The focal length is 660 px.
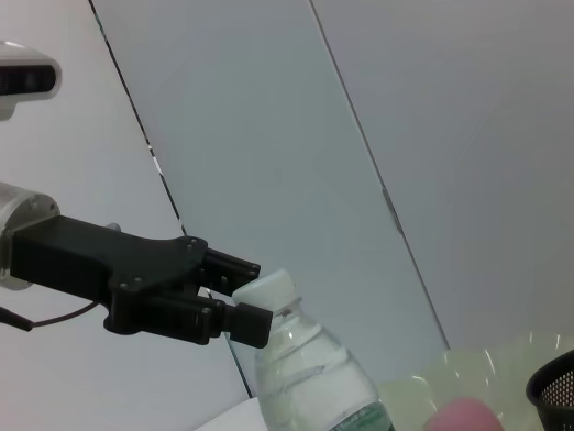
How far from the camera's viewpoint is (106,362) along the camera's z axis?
0.865m

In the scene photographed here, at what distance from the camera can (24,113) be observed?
0.869 meters

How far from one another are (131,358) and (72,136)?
12.05 inches

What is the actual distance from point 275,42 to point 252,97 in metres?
0.078

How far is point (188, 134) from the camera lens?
871 millimetres

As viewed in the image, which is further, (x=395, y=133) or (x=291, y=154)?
(x=291, y=154)

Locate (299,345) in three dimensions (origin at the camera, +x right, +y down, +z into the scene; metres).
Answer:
(0.006, 0.067, 0.339)

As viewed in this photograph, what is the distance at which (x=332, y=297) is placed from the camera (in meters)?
0.758

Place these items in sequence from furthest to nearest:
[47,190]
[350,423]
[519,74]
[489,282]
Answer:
[47,190]
[489,282]
[519,74]
[350,423]

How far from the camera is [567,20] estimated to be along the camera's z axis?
1.545 feet

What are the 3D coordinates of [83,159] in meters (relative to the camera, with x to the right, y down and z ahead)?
(-0.273, -0.074, 0.901)

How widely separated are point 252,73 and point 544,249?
0.366 meters

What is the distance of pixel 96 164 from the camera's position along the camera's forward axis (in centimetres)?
91.0

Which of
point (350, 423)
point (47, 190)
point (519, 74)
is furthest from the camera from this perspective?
point (47, 190)

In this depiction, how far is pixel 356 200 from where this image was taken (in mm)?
678

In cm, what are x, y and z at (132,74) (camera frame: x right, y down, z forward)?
(-21.3, -19.5, 93.0)

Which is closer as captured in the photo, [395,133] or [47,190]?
[395,133]

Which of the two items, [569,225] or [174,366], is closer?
[569,225]

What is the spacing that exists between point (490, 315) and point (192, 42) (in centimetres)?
46.6

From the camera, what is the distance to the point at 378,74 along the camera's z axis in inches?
23.89

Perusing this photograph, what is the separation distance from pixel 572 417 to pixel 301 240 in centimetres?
50.9

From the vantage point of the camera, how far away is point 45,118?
0.883m

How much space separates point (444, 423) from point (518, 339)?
13.4 cm
